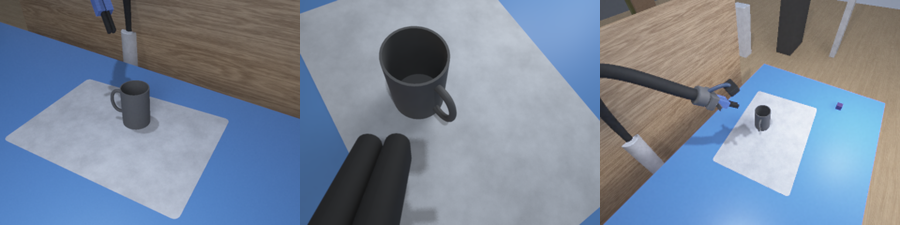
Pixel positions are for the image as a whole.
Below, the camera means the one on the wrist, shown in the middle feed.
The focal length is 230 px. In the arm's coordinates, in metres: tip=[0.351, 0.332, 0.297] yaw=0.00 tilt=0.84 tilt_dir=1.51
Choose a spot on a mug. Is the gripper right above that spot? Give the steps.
Mug: at (416, 66)
Where the gripper would land if it went straight down: (413, 179)
Error right in the picture ≈ 0.000 m
Error up in the picture ≈ 0.164 m
Picture right, in the arm's axes = (cos(yaw), sin(yaw)) = (cos(0.00), sin(0.00)) = (1.000, 0.000)
Picture up, in the arm's axes = (-sin(yaw), cos(yaw)) = (0.000, 1.000)
Move = error right × picture right + error up × picture up = 0.000 × (1.000, 0.000) + 0.164 × (0.000, 1.000) = (0.000, 0.164) m
New position = tip + move = (0.351, 0.332) + (0.000, 0.164) = (0.351, 0.496) m
Distance to move = √(0.000² + 0.164²) = 0.164 m
Lined up (within 0.02 m)? 0.164 ≥ 0.02, so no
